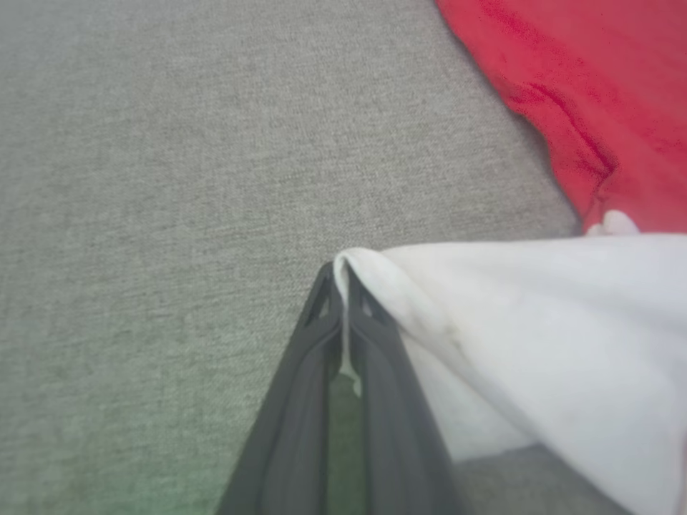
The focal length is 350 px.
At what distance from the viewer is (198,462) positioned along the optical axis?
8.8 centimetres

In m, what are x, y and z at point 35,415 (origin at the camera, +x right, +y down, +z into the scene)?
(-0.083, 0.043, 0.095)

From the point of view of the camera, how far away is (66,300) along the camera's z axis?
0.353ft

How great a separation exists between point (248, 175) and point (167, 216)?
3.0 centimetres

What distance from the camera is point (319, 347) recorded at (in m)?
0.073

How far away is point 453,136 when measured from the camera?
0.125 m

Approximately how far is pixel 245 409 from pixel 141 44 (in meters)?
0.181

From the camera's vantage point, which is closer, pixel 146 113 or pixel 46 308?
pixel 46 308

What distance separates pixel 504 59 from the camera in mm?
140

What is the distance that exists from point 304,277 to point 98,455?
2.75 inches

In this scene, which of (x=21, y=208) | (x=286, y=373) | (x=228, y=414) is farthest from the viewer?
(x=21, y=208)

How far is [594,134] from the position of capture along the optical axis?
117 mm

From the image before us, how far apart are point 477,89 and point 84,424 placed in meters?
0.173

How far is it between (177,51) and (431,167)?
13.6 centimetres

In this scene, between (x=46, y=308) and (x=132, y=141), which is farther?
(x=132, y=141)

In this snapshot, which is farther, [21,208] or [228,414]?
[21,208]

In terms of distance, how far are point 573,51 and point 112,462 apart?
219mm

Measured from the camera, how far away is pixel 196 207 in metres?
0.119

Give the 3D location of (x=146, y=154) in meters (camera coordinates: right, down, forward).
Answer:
(-0.074, -0.039, 0.131)

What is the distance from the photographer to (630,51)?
5.54 inches

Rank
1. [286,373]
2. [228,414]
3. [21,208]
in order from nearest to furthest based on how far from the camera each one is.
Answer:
[286,373], [228,414], [21,208]

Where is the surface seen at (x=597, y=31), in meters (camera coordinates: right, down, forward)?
(0.118, -0.106, 0.148)

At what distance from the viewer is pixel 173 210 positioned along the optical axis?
4.68 inches
